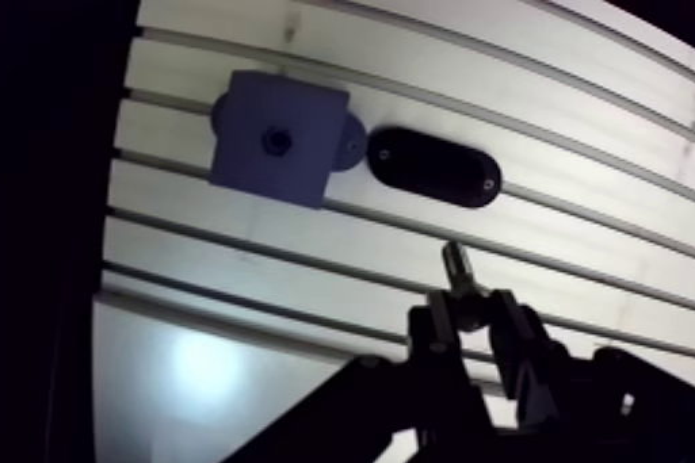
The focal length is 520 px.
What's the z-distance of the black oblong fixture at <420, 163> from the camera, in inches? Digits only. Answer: 14.8
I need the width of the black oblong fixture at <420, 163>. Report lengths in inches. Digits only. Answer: 1.7
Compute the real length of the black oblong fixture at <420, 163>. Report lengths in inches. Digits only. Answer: 4.1
